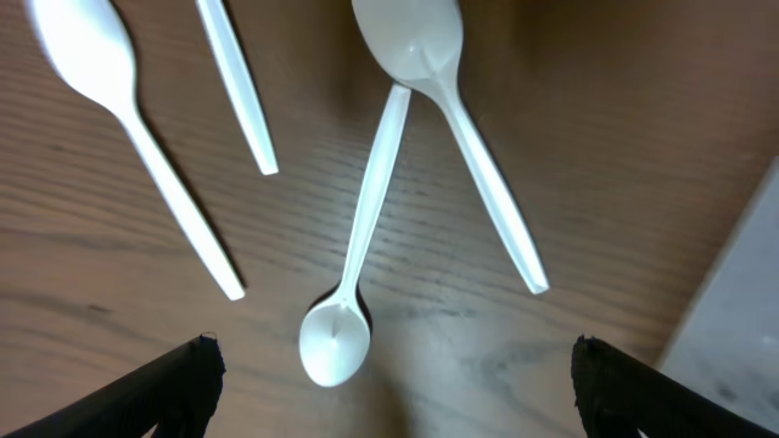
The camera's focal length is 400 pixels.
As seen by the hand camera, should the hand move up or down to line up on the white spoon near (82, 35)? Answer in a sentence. In my own camera frame, to point at the white spoon near (82, 35) I have to go up.
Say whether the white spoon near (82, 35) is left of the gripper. Yes
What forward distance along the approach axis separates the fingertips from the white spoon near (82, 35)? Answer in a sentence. Only counting the approach direction, the white spoon near (82, 35) is forward of the fingertip plane by 11.1 centimeters.
